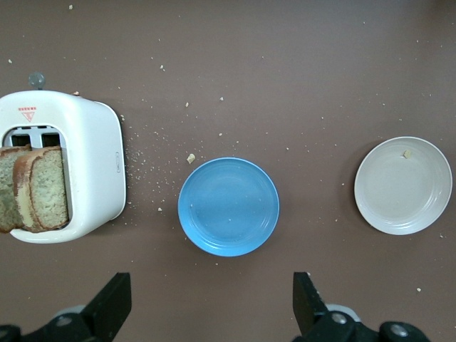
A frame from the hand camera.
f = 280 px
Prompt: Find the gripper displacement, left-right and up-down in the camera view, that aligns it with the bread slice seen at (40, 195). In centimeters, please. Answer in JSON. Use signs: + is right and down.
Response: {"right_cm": -22.8, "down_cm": -2.0}

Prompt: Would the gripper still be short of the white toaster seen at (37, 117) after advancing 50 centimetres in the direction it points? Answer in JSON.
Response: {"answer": false}

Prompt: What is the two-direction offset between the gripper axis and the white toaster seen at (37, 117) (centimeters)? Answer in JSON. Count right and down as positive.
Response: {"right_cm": -25.8, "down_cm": -12.1}

